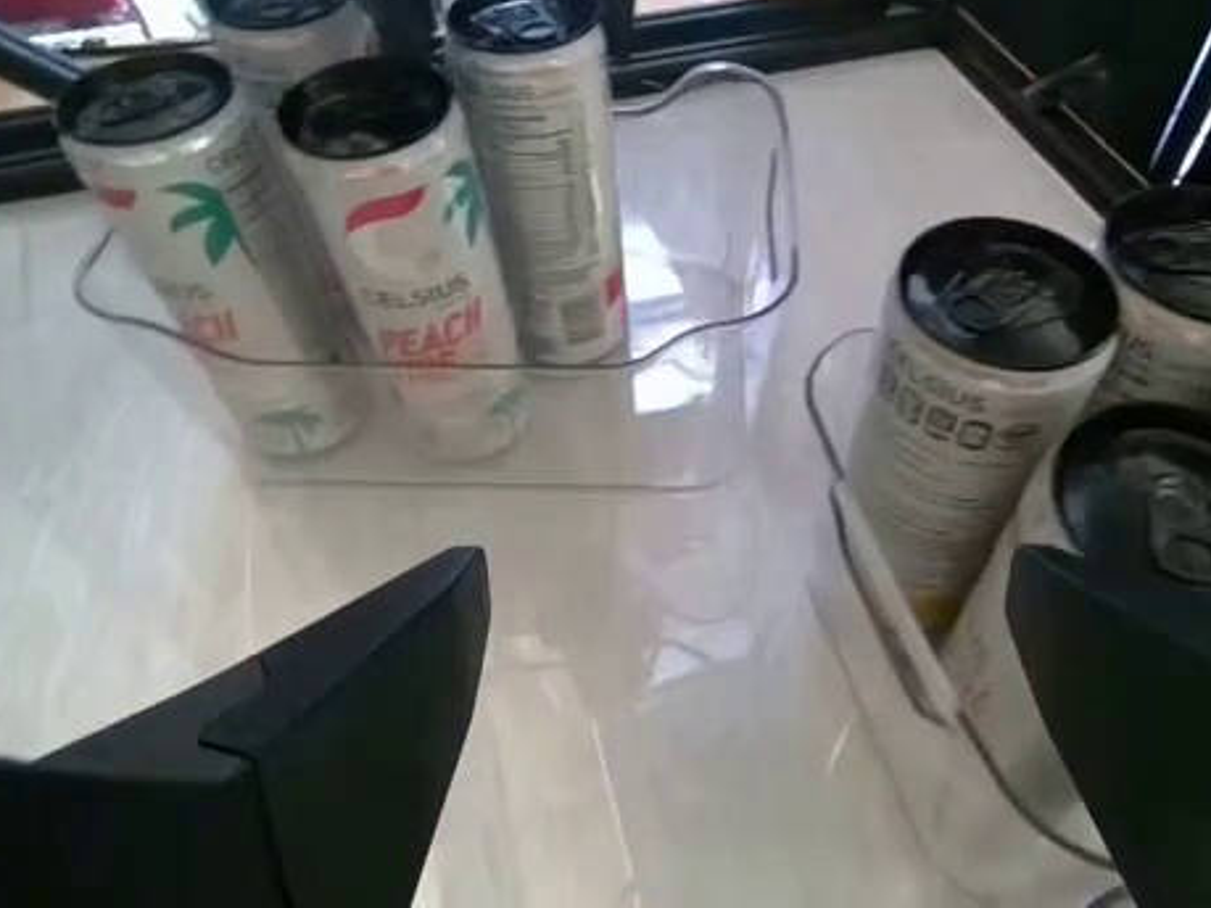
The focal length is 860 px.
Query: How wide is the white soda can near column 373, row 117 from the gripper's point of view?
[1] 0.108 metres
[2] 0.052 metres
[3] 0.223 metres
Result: [2] 0.052 metres
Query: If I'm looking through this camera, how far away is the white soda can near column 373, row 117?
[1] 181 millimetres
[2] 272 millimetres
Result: [2] 272 millimetres
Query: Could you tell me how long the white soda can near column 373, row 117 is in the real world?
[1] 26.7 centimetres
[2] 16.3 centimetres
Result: [2] 16.3 centimetres
